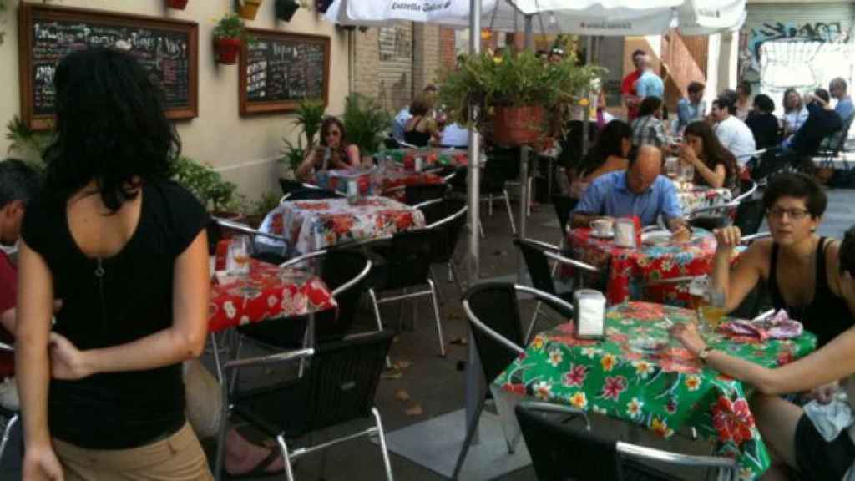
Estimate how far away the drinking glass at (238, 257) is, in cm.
469.9
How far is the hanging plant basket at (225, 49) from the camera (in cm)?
953.9
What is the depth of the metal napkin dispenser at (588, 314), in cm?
350.6
